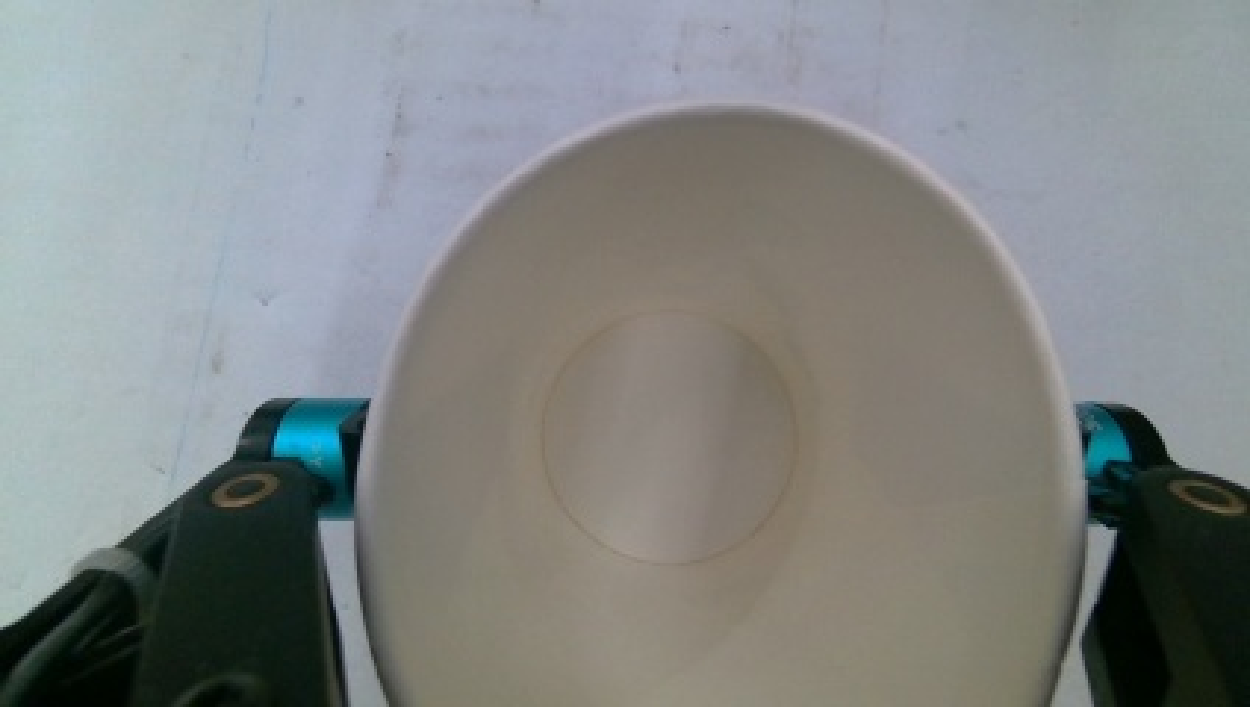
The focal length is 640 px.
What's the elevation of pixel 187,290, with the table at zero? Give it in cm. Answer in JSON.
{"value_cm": 0.0}
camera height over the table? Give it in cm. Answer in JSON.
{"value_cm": 15.3}
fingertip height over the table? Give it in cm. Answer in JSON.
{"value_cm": 3.9}
